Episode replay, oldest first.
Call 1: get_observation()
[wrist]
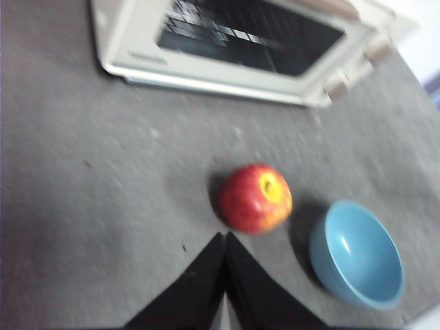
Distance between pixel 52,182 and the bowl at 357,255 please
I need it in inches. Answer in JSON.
{"answer_in": 14.6}

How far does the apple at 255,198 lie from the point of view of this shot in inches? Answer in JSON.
{"answer_in": 12.2}

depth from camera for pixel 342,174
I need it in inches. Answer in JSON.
{"answer_in": 20.3}

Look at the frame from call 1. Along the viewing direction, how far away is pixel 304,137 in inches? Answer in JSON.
{"answer_in": 20.3}

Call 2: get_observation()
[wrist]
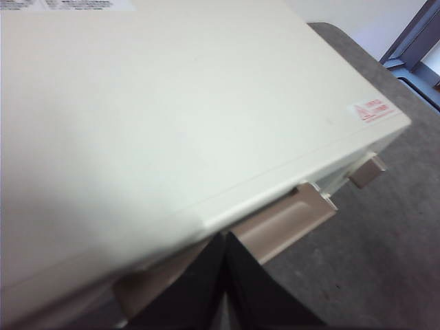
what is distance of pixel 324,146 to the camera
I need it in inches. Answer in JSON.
{"answer_in": 8.7}

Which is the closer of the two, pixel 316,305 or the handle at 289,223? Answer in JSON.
{"answer": "handle at 289,223"}

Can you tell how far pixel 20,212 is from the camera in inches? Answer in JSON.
{"answer_in": 5.1}

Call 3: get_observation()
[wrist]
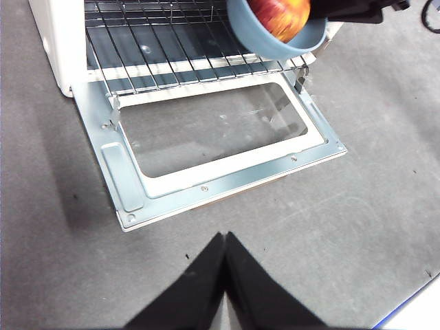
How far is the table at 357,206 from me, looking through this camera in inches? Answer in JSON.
{"answer_in": 16.8}

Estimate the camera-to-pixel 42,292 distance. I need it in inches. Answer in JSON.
{"answer_in": 10.5}

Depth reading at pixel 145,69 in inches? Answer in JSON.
{"answer_in": 14.0}

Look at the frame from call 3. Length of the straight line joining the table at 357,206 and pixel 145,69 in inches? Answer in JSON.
{"answer_in": 12.8}

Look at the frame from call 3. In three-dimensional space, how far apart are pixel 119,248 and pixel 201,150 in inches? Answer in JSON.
{"answer_in": 5.9}

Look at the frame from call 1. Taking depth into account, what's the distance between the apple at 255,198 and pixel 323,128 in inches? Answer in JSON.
{"answer_in": 11.9}

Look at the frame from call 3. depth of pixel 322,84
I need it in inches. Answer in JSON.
{"answer_in": 21.1}

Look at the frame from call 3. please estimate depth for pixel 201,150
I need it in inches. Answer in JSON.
{"answer_in": 15.3}

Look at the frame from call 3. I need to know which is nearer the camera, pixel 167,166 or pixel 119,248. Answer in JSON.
{"answer": "pixel 119,248"}

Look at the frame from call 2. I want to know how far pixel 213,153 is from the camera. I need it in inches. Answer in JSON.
{"answer_in": 7.2}

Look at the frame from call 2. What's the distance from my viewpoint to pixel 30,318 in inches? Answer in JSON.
{"answer_in": 4.6}

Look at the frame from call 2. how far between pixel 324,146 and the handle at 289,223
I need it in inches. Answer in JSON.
{"answer_in": 2.7}

